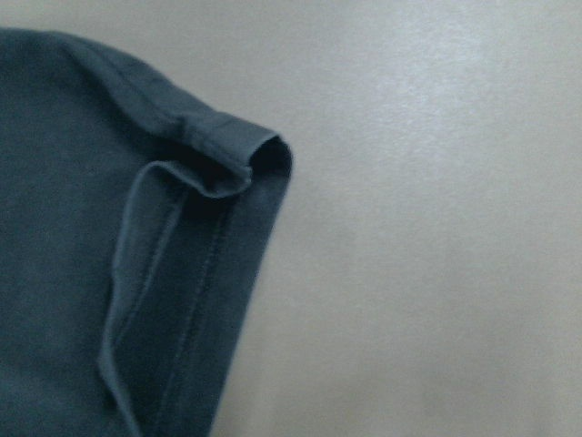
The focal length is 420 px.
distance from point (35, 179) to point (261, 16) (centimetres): 11
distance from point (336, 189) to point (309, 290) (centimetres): 4
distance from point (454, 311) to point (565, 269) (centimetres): 5
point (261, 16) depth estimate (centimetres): 18
